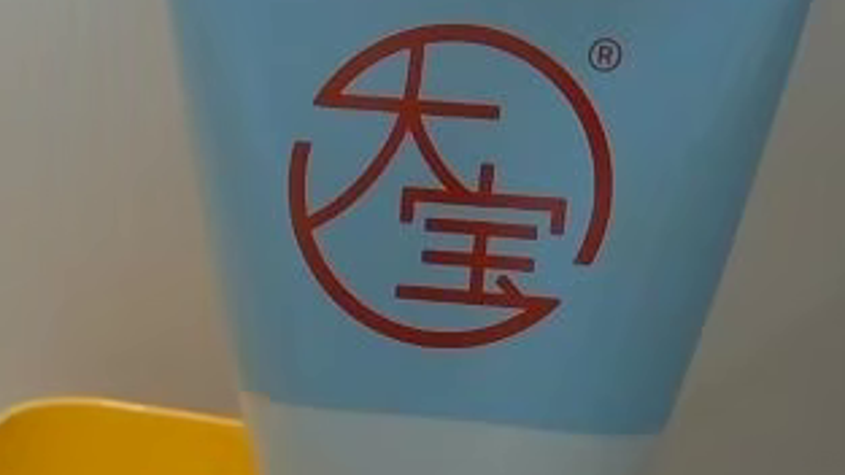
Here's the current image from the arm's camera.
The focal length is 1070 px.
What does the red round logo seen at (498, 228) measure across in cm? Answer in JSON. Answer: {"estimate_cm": 3.7}
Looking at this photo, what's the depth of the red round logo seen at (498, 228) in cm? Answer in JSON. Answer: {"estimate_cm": 12.4}
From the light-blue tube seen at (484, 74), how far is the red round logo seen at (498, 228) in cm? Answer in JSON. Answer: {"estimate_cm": 1.8}
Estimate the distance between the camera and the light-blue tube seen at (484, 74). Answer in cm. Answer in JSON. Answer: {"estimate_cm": 11.6}
